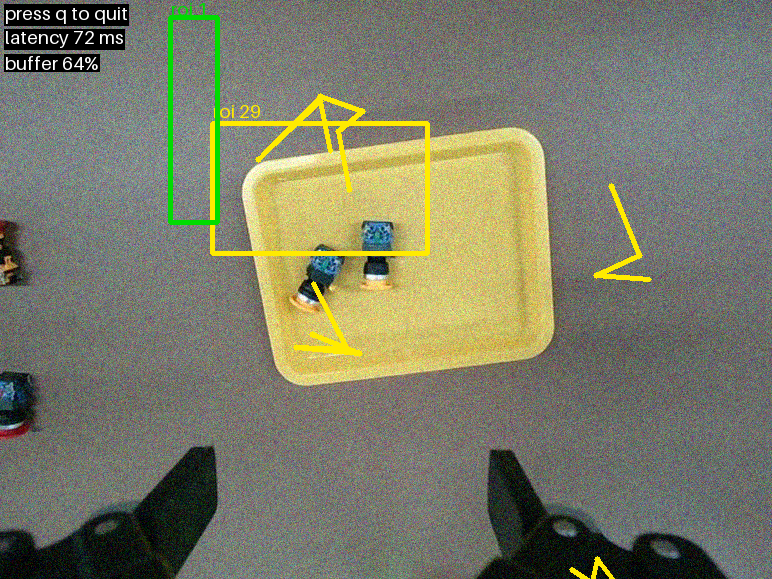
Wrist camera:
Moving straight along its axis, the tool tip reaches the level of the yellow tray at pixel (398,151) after 36.8 centimetres.
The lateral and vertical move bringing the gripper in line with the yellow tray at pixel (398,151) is 2.5 centimetres to the right and 17.1 centimetres up.
